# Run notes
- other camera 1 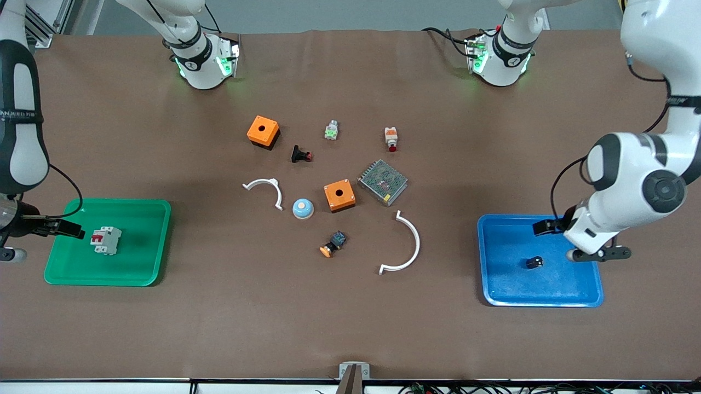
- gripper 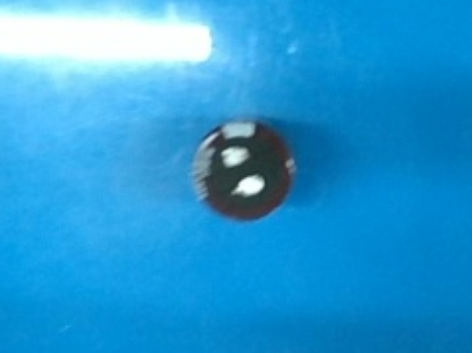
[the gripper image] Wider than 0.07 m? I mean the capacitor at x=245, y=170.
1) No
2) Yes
1) No
